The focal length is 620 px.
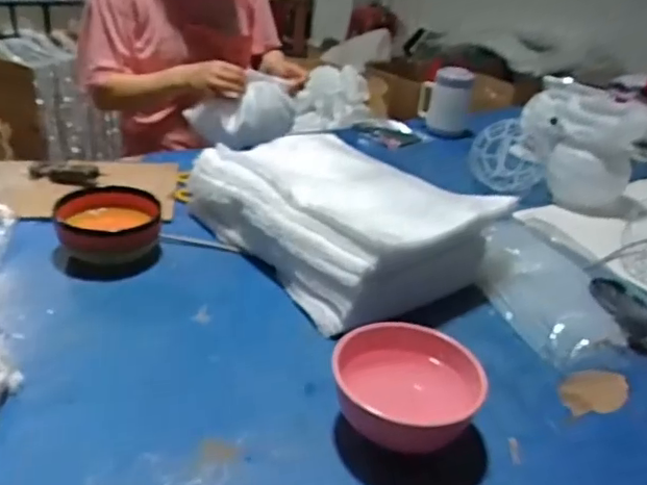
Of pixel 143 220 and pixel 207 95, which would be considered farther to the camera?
pixel 207 95

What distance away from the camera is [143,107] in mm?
1348

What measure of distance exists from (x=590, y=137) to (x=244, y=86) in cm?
65.9

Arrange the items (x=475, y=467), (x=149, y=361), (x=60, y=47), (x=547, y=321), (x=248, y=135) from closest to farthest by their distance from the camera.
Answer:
(x=475, y=467) < (x=149, y=361) < (x=547, y=321) < (x=248, y=135) < (x=60, y=47)

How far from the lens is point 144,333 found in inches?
29.27

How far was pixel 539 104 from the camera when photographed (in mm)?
1355

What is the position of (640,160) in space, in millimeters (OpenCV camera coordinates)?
(751, -194, 1487)

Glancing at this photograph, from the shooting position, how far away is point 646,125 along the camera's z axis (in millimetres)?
1138

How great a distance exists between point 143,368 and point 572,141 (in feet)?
2.86

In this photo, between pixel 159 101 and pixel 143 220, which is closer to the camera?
pixel 143 220

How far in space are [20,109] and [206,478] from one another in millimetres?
1589

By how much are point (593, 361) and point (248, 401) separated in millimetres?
424

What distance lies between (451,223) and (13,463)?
556 millimetres

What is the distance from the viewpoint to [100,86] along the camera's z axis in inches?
51.31

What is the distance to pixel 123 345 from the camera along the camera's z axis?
72.2 cm

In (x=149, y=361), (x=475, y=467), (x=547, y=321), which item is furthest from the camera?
(x=547, y=321)

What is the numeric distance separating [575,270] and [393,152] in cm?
56.4

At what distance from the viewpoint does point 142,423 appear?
62.2 centimetres

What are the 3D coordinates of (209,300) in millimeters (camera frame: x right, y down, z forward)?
(-151, 77, 815)

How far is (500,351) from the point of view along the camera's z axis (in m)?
0.78

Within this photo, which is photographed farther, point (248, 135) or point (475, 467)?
point (248, 135)

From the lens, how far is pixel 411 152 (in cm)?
136.0

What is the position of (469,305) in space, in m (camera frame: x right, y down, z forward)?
(0.201, 0.087, 0.859)
